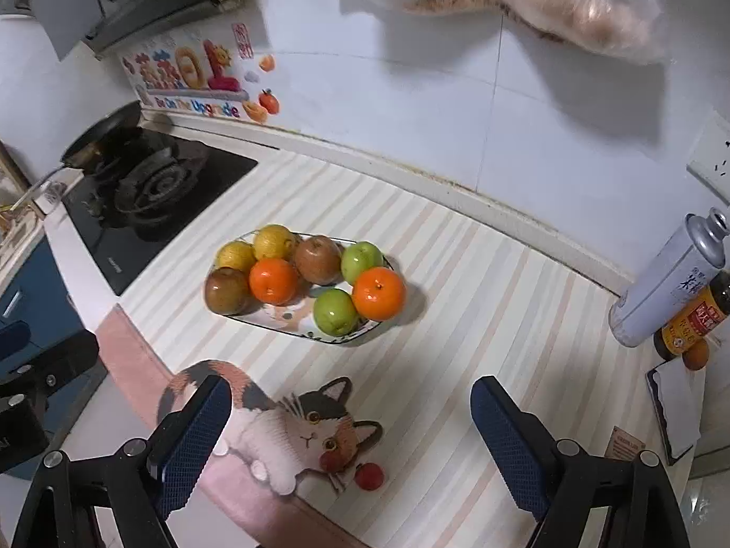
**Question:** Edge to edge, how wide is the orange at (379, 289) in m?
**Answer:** About 0.060 meters, judging by the image.

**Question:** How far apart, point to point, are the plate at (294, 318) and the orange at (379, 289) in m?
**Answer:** Just about 0.134 meters.

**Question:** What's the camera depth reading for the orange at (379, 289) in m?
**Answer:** It's 0.364 meters away.

